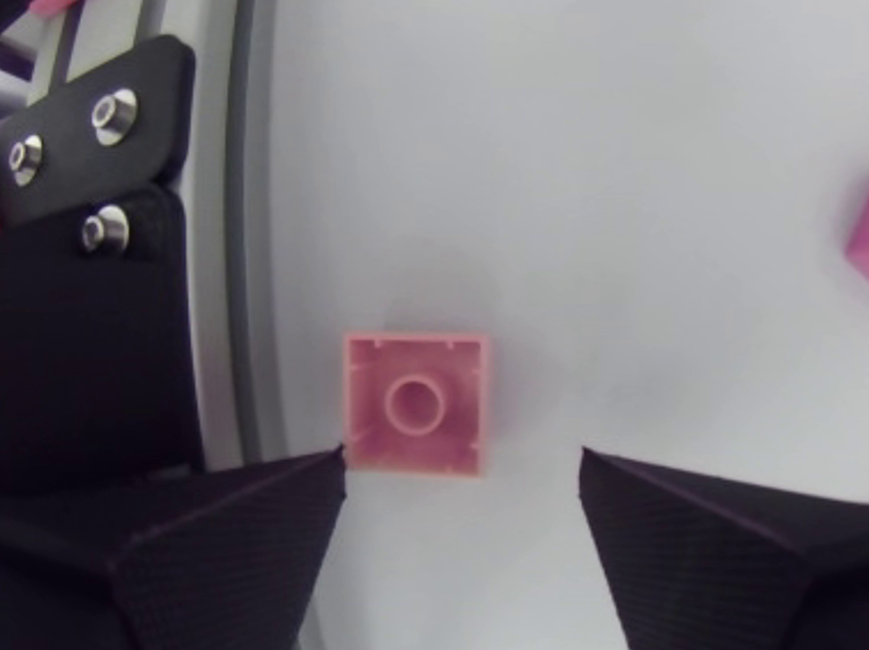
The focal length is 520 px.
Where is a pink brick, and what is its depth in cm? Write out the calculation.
Location: (414, 373)
Edges: (345, 404), (486, 404)
Span in pixels = 486 − 345 = 141 px
Real span ≈ 3.1 cm
Depth = focal length × real span ÷ span in pixels = 520 × 3.1 ÷ 141 = 11.4 cm
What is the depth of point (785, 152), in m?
0.119
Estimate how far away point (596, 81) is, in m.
0.127
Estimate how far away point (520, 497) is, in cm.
13.1
